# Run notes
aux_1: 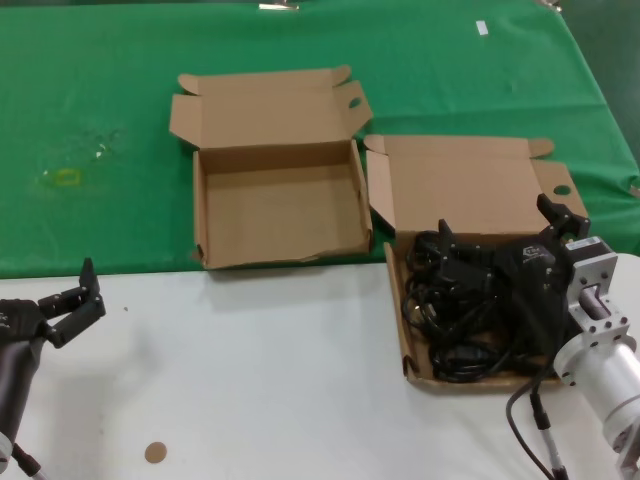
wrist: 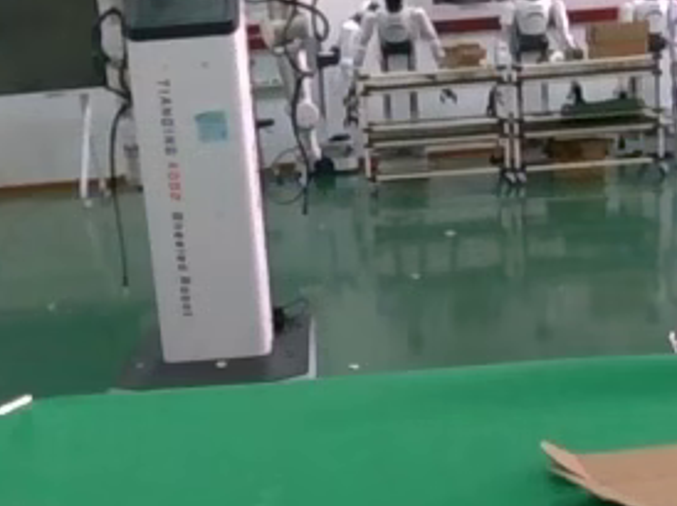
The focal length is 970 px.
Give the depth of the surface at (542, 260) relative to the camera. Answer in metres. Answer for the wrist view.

4.24m.

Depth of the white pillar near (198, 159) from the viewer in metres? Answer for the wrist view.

2.77m.

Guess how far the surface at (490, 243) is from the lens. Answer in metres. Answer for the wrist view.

4.55m.

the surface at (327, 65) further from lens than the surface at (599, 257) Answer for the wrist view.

Yes.

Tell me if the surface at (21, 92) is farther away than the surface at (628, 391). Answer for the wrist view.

Yes.

